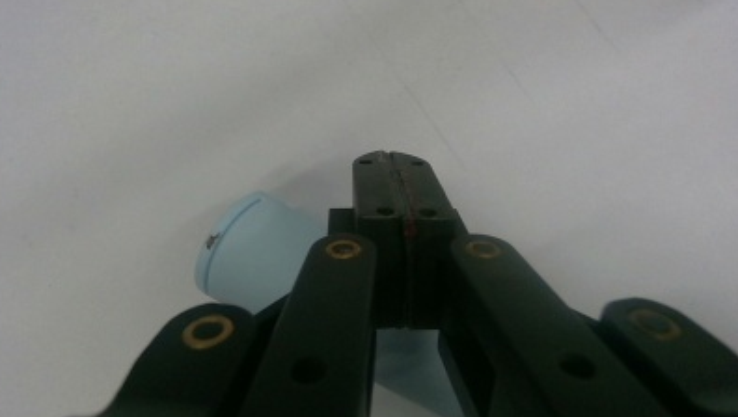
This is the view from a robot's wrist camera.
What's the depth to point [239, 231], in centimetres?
10.7 cm.

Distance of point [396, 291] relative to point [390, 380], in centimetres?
5.3 cm.

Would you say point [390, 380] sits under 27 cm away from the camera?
Yes.

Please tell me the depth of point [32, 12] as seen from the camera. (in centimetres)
13.6 cm.

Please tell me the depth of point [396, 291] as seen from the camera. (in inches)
3.1 in.

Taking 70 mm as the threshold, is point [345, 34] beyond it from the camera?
Yes.

